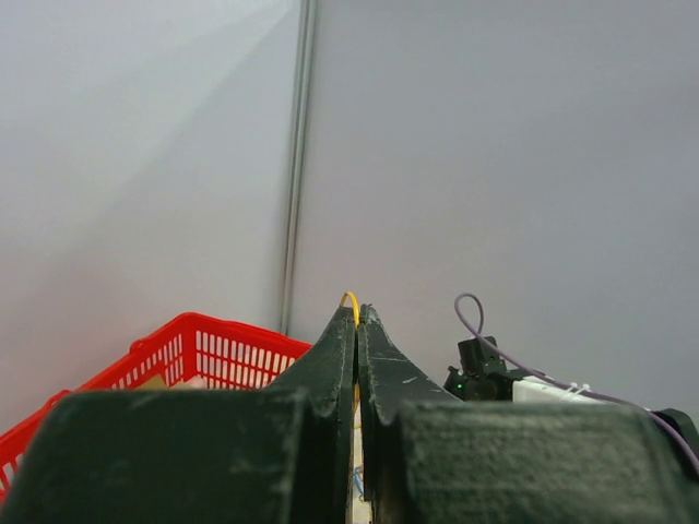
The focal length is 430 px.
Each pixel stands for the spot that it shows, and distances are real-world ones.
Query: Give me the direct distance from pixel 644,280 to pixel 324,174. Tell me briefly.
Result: It's about 73 cm.
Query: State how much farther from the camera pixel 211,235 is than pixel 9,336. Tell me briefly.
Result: Looks like 29 cm.
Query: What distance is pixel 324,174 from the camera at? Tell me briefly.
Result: About 109 cm from the camera.
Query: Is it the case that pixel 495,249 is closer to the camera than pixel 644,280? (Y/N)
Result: N
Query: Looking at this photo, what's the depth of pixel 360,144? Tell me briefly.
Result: Roughly 101 cm.
